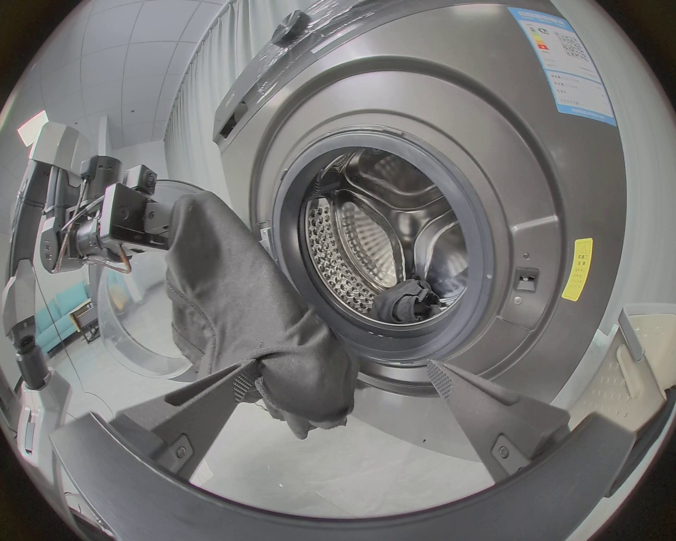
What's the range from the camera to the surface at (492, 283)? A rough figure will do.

Roughly 14 centimeters.

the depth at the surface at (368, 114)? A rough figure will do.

Roughly 15 centimeters.

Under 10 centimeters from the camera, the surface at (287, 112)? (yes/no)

No.

